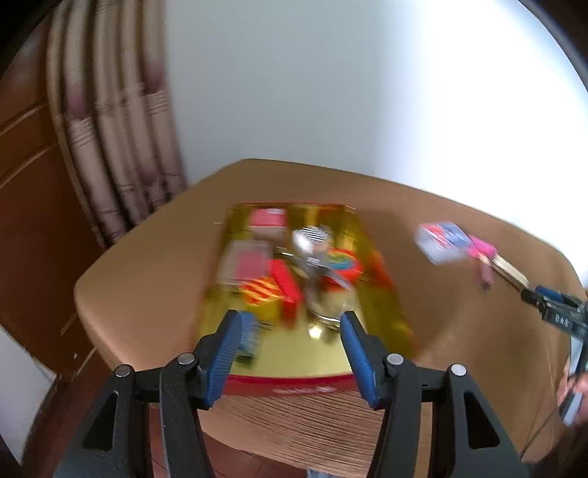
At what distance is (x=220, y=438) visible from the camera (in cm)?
14.2

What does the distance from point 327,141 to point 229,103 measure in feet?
1.09

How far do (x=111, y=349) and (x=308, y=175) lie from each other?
53.8 cm

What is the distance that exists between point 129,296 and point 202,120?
653 mm

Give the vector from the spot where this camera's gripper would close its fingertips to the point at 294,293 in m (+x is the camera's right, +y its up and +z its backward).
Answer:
(0.005, -0.003, -0.091)

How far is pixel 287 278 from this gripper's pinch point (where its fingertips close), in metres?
0.10

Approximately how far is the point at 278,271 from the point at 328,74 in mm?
504

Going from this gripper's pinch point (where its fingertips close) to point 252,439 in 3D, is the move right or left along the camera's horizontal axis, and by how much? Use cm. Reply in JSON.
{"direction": "left", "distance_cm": 3.2}

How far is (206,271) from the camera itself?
0.957 feet

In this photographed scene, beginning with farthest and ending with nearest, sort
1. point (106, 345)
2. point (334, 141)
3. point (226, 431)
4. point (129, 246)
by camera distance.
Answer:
point (334, 141) → point (129, 246) → point (106, 345) → point (226, 431)

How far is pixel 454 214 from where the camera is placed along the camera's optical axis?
1.358 ft

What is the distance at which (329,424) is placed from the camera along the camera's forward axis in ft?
0.50

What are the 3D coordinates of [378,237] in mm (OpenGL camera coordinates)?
(142, 29, -348)

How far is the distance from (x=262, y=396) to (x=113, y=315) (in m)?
0.22

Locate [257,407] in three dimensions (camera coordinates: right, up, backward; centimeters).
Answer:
(-2.9, -13.2, -16.6)

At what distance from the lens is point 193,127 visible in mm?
677

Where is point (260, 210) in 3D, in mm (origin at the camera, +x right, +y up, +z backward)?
(-41, 60, -298)

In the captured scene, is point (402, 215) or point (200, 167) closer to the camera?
point (402, 215)

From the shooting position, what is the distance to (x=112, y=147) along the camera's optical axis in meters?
0.51

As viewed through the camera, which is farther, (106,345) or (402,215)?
(402,215)

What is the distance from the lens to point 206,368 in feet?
0.23

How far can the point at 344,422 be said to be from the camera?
0.15 metres

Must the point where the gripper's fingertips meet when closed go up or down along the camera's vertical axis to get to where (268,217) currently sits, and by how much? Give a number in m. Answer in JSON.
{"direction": "up", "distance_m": 0.083}

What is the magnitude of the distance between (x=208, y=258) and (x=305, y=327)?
17.2cm

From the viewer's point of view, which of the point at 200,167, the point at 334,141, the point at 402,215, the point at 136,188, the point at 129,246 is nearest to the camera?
the point at 129,246

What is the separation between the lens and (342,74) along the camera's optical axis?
16.17 inches
